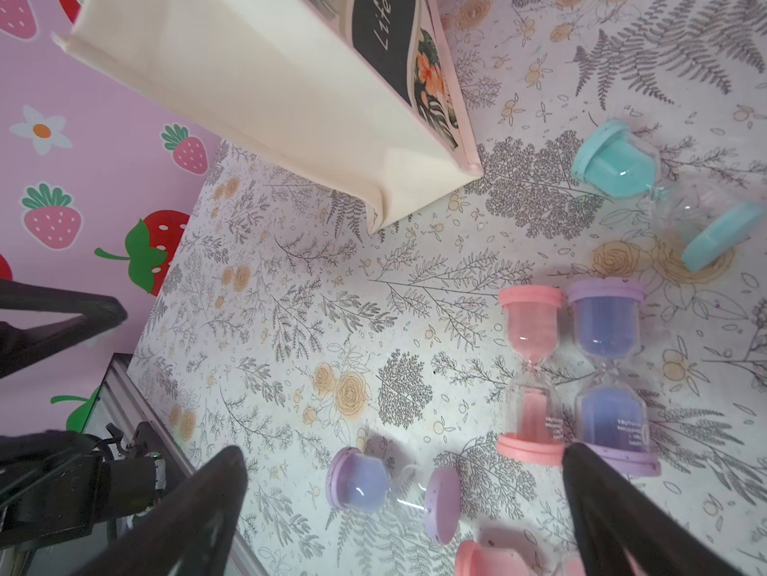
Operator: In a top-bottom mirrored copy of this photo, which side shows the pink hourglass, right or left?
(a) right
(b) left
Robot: a
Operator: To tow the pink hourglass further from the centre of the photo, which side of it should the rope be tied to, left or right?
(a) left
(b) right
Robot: b
